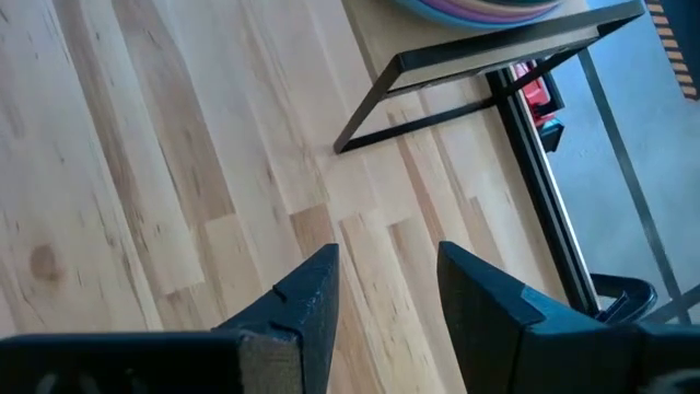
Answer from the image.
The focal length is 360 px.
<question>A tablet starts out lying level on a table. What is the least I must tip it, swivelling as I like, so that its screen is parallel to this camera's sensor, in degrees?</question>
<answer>17</answer>
